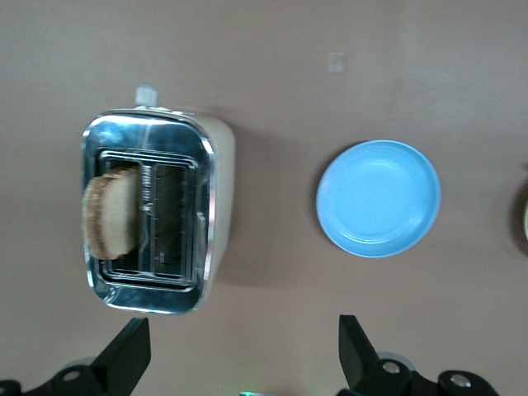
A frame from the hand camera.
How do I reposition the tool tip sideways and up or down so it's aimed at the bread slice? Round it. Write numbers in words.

Fifteen centimetres left and four centimetres up.

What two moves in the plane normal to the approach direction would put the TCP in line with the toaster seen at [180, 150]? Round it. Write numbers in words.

Eight centimetres left and ten centimetres up.

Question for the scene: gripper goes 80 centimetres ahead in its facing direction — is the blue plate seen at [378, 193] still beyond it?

Nope.

